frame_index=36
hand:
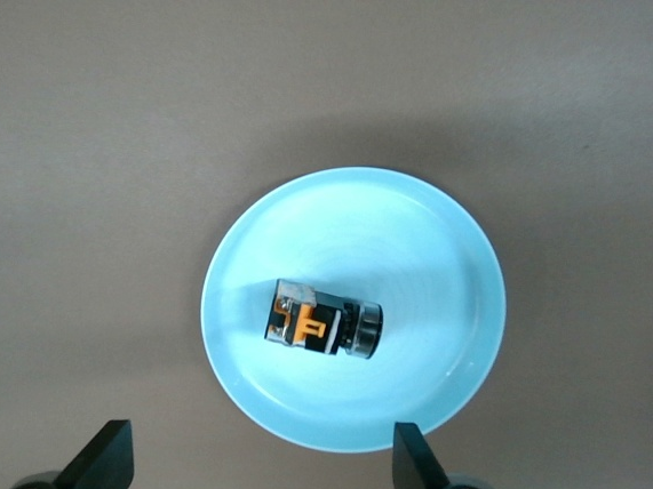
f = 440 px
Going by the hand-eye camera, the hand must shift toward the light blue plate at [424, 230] up.
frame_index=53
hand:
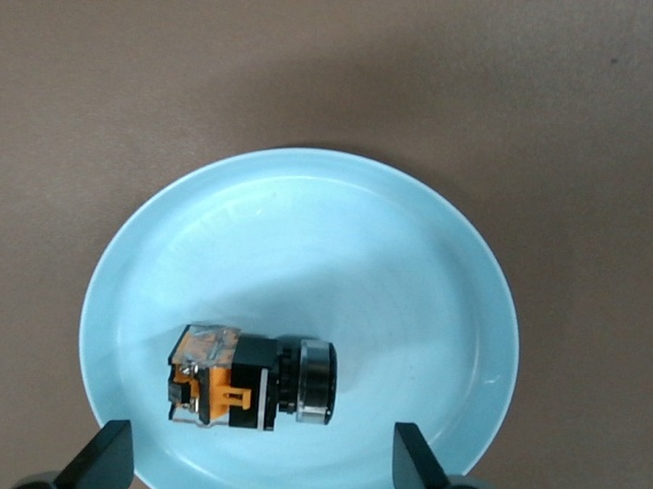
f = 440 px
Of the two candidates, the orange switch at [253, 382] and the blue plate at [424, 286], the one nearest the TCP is the orange switch.
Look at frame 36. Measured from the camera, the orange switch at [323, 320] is 25.4 cm away.
